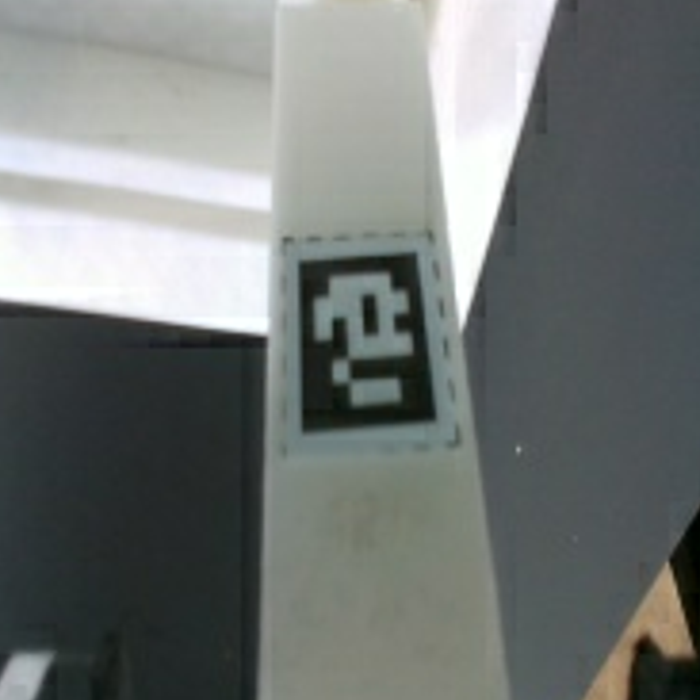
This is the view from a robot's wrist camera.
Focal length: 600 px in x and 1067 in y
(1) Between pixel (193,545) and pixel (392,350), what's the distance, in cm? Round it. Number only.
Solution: 20
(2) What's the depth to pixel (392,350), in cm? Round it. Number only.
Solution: 10
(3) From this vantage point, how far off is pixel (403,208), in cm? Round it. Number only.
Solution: 11
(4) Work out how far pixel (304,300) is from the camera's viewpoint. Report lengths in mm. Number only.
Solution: 99
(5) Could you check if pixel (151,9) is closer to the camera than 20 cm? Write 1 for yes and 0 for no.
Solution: 1
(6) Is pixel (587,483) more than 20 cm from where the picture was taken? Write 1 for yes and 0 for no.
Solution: 1
